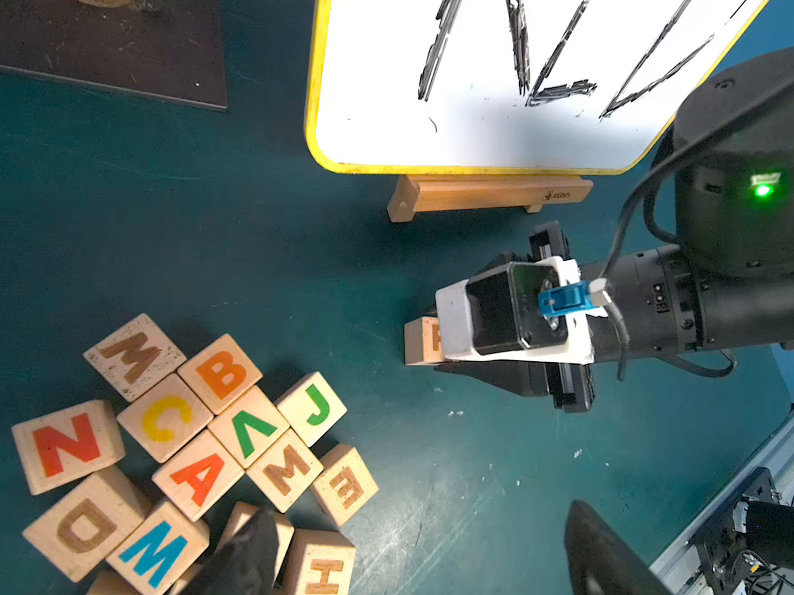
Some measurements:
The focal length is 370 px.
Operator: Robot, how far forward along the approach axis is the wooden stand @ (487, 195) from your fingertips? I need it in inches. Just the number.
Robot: 8.7
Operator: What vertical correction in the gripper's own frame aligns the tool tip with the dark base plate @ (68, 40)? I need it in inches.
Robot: up 4.6
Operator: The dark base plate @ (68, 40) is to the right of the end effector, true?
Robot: no
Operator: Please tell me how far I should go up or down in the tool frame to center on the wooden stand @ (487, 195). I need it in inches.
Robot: up 1.1
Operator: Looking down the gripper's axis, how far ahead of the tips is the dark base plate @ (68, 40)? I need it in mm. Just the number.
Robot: 188
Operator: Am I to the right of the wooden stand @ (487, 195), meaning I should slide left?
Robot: no
